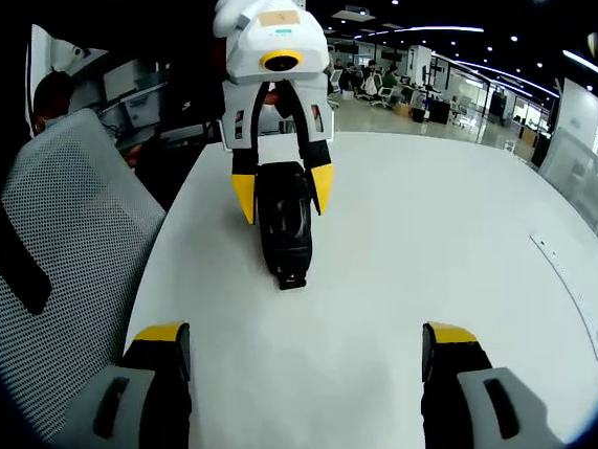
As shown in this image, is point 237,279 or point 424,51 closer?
point 237,279

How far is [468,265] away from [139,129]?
1551 mm

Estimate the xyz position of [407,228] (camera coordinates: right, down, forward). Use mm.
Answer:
(134, 5, 250)

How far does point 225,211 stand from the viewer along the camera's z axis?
0.280 m

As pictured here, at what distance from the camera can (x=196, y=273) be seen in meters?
0.204

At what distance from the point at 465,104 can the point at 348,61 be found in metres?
3.113

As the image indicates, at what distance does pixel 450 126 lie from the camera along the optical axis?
136.19 inches

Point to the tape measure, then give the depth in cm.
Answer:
(288, 240), 17.8 cm

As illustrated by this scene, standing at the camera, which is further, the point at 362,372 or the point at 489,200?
the point at 489,200

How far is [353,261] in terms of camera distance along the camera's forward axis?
21.5cm

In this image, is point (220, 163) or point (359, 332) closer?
point (359, 332)

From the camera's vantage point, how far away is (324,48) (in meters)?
0.110

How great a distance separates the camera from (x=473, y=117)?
3.502 metres

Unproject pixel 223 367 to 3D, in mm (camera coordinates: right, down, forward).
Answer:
(-57, 108, 135)

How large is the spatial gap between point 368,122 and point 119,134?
3101mm

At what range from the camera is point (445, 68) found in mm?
3553

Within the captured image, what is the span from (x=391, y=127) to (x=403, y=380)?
11.318ft

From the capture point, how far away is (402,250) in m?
0.223
